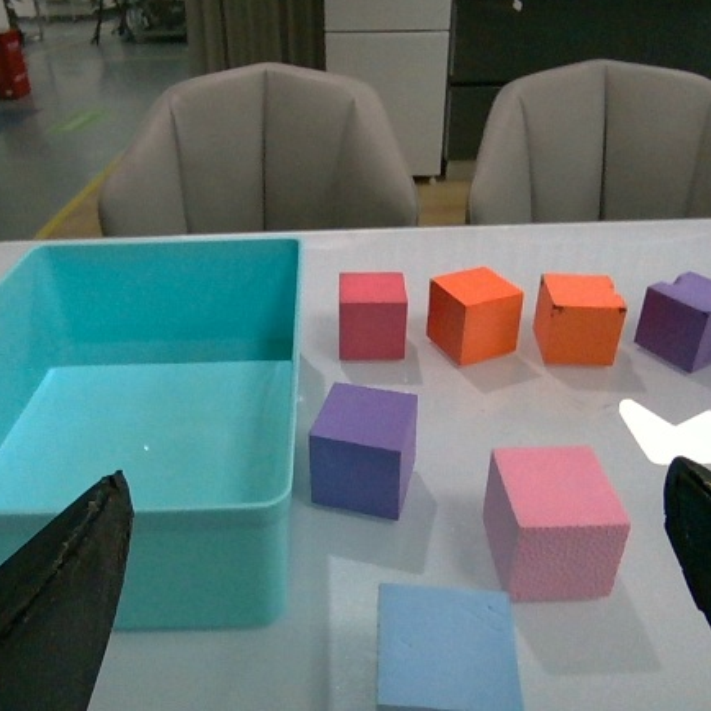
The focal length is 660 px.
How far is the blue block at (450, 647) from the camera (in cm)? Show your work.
Actual span ≈ 5.8 cm
Endpoints: (379, 647), (515, 647)
Span in the image = 515 - 379 = 136 px
Distance from the camera = focal length * actual span / span in the image = 660 * 5.8 / 136 = 28.1 cm
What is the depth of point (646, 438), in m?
0.49
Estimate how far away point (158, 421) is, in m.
0.52
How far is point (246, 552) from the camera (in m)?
0.32
